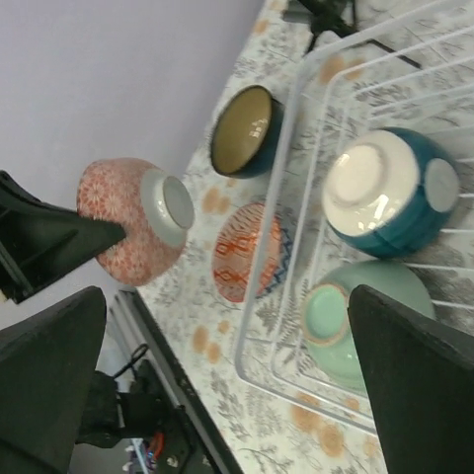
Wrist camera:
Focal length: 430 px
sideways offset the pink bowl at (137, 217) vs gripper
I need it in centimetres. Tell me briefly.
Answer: For the pink bowl: 6.9 centimetres left.
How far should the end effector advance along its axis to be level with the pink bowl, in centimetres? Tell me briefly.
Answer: Estimated 14.1 centimetres.
